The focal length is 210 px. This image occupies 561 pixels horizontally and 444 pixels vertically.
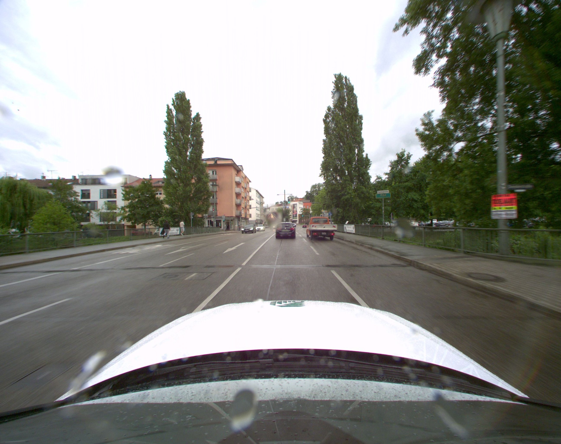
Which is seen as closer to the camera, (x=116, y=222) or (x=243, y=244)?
(x=243, y=244)

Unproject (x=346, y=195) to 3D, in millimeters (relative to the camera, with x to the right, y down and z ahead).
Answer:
(10466, -4224, 35488)

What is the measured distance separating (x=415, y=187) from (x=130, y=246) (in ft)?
139

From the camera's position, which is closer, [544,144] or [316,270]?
[316,270]

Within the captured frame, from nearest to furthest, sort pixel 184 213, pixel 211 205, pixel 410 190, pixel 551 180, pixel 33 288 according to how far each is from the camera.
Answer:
pixel 33 288, pixel 551 180, pixel 184 213, pixel 410 190, pixel 211 205

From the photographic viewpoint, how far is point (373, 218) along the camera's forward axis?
41.5 m

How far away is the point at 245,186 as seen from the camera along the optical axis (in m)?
63.1

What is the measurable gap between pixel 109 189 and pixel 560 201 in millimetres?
69883

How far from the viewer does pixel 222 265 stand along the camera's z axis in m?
7.27

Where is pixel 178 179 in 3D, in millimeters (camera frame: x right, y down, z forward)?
(-19402, -7447, 38447)

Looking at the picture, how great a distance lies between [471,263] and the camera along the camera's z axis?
6371 millimetres

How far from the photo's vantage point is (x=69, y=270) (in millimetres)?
7223

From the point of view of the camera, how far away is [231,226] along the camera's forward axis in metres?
53.2

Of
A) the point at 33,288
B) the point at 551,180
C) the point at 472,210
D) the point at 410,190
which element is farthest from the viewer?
the point at 410,190

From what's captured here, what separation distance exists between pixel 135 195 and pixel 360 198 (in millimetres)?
41058

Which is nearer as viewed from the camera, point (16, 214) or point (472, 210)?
point (472, 210)

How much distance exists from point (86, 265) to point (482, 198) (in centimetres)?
1650

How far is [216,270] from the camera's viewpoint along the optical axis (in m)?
6.53

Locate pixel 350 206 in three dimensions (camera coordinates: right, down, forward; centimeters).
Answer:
(1245, -264, 3959)

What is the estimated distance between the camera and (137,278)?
5773 mm

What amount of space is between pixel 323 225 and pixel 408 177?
3124 centimetres

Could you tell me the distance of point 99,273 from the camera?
6530 millimetres

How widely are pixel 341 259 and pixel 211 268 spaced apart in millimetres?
4815
